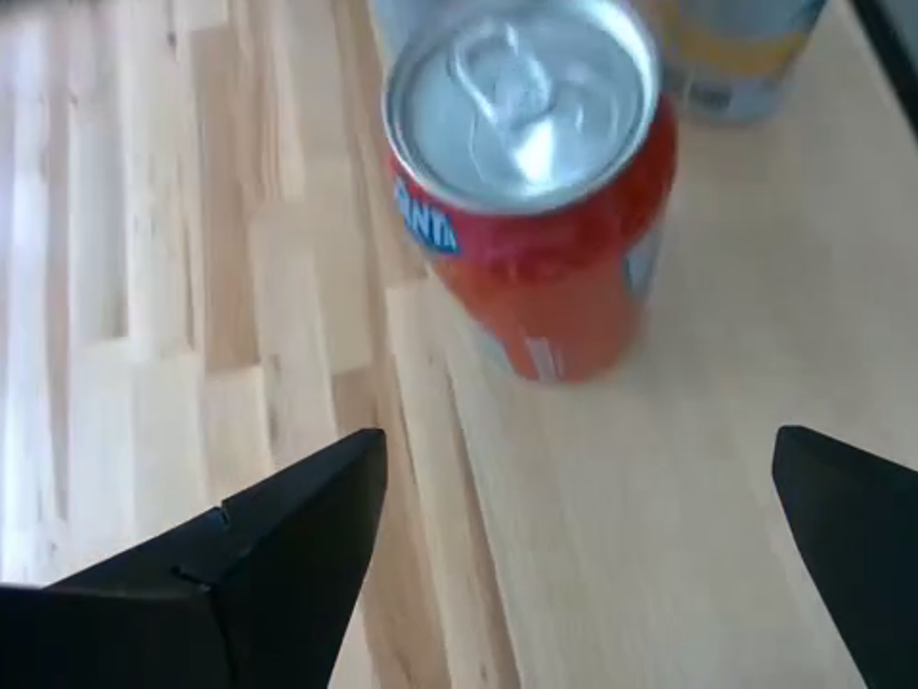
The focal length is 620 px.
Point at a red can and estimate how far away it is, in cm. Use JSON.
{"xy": [528, 111], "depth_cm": 11.9}
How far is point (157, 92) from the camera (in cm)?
47.3
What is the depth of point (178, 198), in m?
0.44
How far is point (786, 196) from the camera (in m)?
0.24
